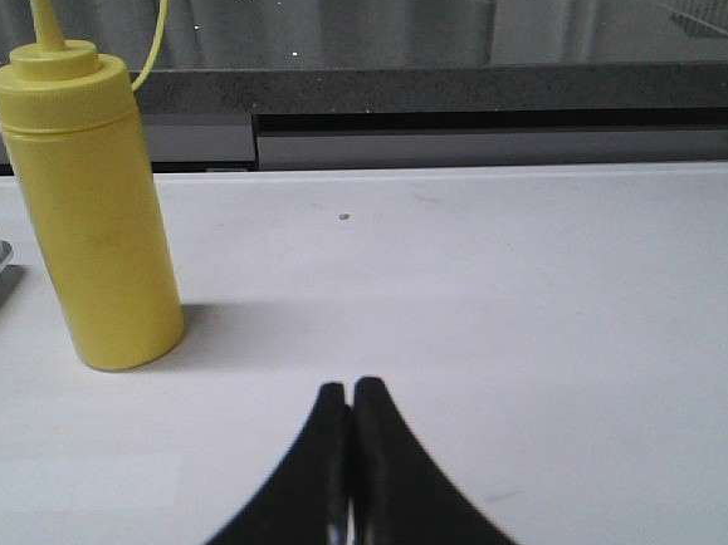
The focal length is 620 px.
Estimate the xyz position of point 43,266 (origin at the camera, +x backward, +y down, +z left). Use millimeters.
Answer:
(-445, -4, 231)

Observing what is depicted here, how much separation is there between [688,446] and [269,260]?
0.284 meters

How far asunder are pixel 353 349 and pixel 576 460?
0.439ft

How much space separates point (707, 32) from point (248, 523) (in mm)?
700

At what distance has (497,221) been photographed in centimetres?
49.6

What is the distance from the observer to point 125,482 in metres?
0.290

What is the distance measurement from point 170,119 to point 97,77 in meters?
0.287

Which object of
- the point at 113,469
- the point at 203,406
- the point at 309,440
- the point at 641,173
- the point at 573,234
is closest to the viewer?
the point at 309,440

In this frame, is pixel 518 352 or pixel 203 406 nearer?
pixel 203 406

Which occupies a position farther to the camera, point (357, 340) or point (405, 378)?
point (357, 340)

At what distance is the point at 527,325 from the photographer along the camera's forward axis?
0.385m

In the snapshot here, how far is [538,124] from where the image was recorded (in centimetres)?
58.3

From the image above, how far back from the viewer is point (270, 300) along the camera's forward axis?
411 mm

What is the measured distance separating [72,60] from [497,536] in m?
0.278

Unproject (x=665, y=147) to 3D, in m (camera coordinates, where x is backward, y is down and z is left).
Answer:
(-0.586, -0.117, -0.281)

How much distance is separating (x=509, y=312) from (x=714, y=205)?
0.784ft

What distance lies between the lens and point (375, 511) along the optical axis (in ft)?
0.253

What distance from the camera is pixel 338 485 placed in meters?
0.080

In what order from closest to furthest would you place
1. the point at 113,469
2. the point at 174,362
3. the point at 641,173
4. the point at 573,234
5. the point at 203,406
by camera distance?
the point at 113,469 → the point at 203,406 → the point at 174,362 → the point at 573,234 → the point at 641,173

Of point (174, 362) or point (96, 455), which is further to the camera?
point (174, 362)

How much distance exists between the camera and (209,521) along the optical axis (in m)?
0.273

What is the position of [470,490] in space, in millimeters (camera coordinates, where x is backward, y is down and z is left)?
(-286, 99, -48)

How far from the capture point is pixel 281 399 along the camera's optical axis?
0.334 m
